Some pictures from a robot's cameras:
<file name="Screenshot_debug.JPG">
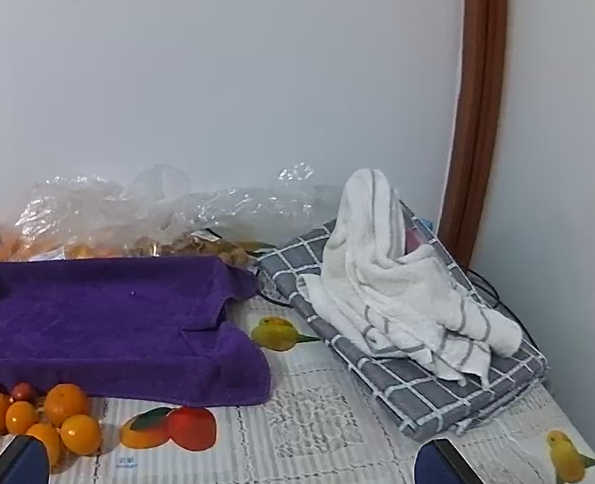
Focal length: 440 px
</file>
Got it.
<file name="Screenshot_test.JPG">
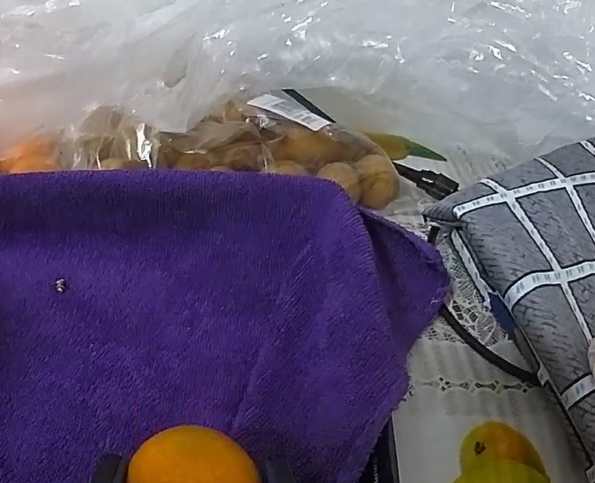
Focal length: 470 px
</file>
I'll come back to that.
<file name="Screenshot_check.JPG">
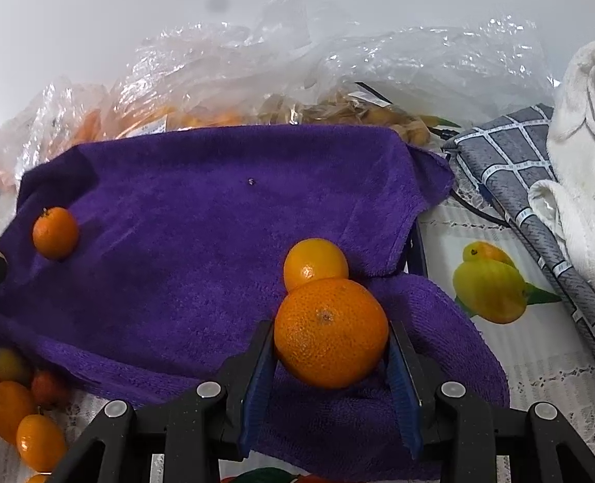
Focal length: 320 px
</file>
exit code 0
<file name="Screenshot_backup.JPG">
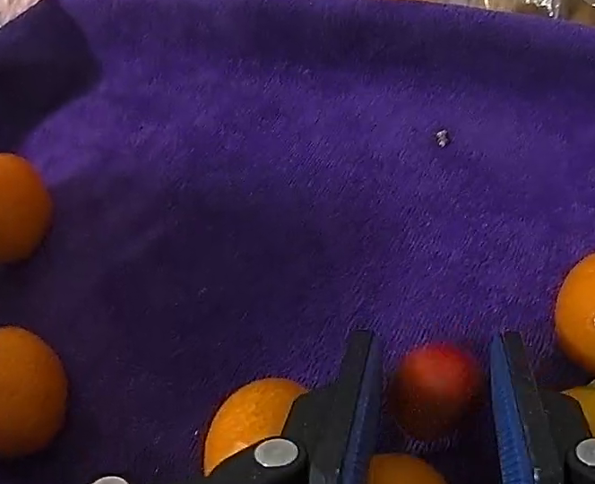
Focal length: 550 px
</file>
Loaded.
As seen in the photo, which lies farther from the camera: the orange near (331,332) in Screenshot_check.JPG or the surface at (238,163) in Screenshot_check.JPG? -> the surface at (238,163) in Screenshot_check.JPG
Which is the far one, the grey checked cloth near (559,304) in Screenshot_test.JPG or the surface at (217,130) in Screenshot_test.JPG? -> the surface at (217,130) in Screenshot_test.JPG
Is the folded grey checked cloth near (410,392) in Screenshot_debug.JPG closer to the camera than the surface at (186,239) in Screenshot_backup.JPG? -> no
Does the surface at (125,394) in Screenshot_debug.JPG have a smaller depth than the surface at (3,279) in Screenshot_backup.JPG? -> no
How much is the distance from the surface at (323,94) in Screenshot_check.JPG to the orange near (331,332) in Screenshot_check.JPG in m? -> roughly 0.219 m
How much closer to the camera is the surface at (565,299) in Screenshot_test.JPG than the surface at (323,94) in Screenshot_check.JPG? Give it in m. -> 0.090 m
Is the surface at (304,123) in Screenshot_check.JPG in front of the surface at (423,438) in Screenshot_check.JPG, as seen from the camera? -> no
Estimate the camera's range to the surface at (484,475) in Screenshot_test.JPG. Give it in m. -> roughly 0.139 m
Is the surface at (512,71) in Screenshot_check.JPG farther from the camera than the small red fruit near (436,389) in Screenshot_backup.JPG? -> yes
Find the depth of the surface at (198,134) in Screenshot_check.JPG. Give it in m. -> roughly 0.255 m
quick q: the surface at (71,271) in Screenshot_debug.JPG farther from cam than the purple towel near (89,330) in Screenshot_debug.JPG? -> yes
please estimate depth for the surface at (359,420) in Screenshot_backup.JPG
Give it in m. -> roughly 0.091 m
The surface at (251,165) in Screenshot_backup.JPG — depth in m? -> roughly 0.198 m
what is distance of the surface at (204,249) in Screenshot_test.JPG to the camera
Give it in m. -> roughly 0.184 m
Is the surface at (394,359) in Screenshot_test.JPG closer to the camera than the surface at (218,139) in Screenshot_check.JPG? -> yes
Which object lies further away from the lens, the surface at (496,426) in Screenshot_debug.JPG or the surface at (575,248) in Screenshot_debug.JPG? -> the surface at (575,248) in Screenshot_debug.JPG
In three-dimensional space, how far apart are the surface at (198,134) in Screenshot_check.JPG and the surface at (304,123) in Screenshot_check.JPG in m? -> roughly 0.093 m
